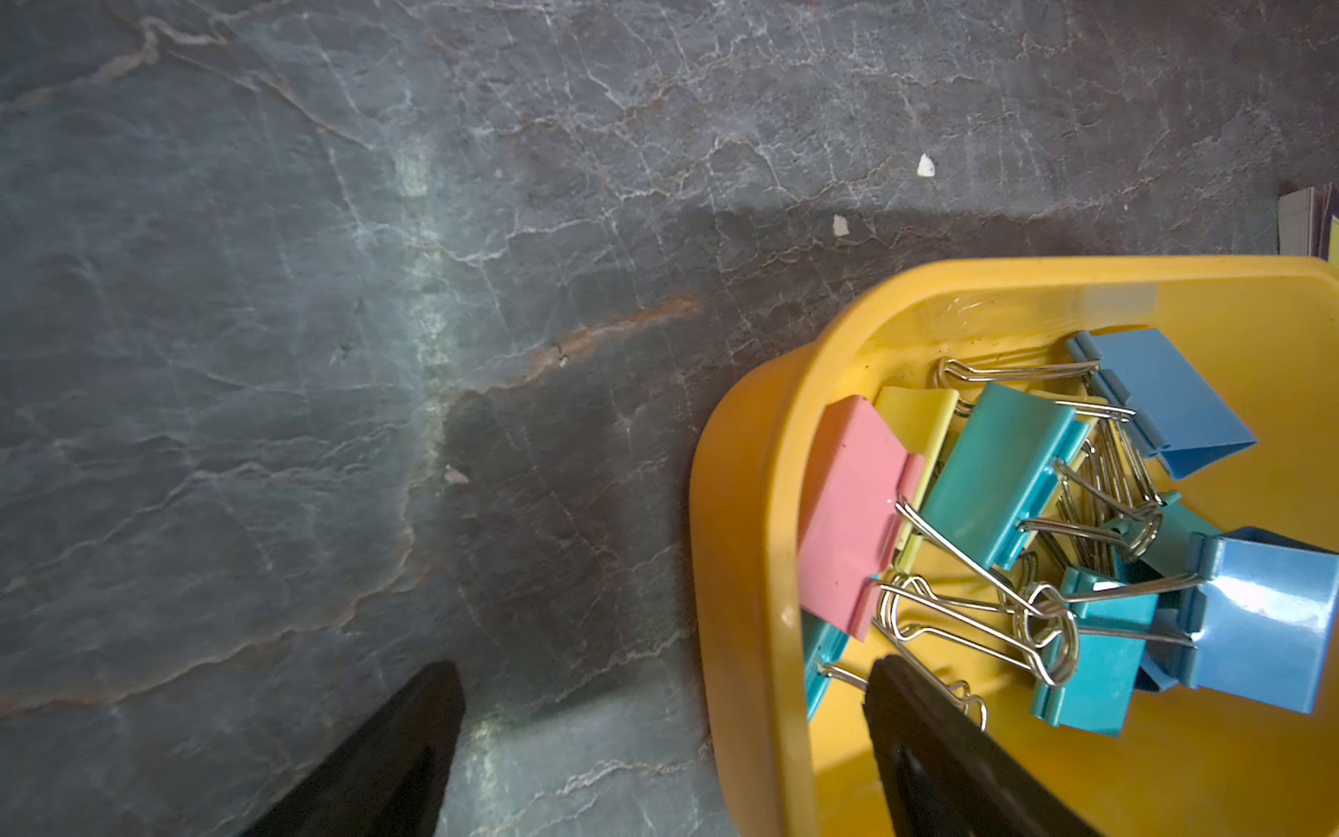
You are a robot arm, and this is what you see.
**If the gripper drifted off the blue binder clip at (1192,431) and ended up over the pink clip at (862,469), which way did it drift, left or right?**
Left.

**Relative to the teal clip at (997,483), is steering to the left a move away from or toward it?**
Away from.

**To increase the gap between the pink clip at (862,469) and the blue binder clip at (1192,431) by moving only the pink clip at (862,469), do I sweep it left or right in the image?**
Left.

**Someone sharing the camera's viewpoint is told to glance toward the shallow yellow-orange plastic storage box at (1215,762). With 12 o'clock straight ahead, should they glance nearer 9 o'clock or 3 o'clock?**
3 o'clock.

